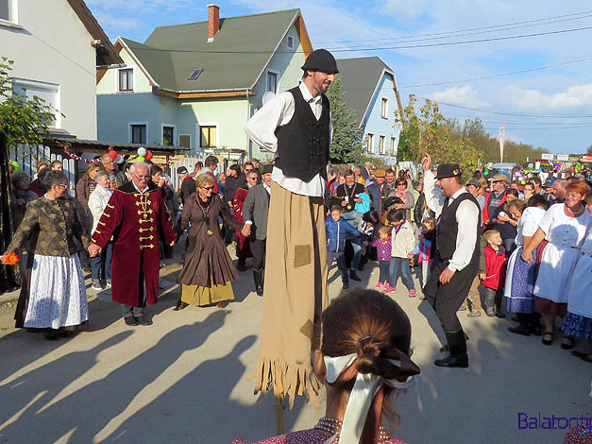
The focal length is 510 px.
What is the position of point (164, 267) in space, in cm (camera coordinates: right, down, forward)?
(-254, 89, 991)

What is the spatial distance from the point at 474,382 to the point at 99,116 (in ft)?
86.8

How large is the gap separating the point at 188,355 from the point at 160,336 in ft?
2.63

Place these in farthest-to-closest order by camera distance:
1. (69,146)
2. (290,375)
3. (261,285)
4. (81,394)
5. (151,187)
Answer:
1. (69,146)
2. (261,285)
3. (151,187)
4. (81,394)
5. (290,375)

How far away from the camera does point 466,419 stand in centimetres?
404

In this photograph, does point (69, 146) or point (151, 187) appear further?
point (69, 146)

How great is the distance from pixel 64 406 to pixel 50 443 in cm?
58

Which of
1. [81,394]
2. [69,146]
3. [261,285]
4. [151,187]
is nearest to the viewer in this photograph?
[81,394]

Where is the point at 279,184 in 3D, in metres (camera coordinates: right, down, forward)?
(-0.11, -0.25, 3.41)

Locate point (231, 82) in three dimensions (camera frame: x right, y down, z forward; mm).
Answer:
(-3174, -6911, 25266)

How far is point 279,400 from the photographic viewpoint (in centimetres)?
360

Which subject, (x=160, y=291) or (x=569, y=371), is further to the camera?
(x=160, y=291)

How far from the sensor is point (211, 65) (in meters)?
27.0

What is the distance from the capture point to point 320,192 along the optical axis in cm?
352

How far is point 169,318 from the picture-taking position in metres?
6.89

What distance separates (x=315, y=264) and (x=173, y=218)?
27.5 feet

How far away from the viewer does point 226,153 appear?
23517 millimetres

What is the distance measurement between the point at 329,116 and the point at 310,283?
1.21m

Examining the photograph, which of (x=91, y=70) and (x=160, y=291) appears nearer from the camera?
(x=160, y=291)

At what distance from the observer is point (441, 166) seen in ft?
16.8

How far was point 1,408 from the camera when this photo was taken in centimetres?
415

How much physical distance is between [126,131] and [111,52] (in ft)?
30.7

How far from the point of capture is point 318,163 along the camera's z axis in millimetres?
3512
